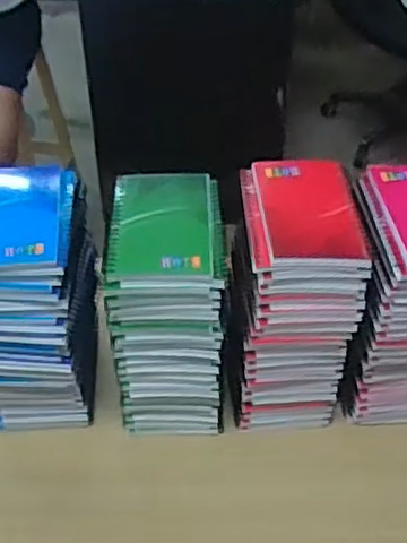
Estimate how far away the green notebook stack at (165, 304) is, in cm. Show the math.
Edges: (163, 174), (163, 434)
Physical span ≈ 23.8 cm
Span in the image = 434 − 174 = 260 px
Focal length ≈ 720 px
Depth = focal length × physical span ÷ span in the image = 720 × 23.8 ÷ 260 = 65.9 cm
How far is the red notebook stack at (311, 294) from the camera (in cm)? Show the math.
Edges: (299, 159), (302, 427)
Physical span ≈ 24.8 cm
Span in the image = √((302 − 299)² + (427 − 159)²) = 268 px
Depth = focal length × physical span ÷ span in the image = 720 × 24.8 ÷ 268 = 66.6 cm
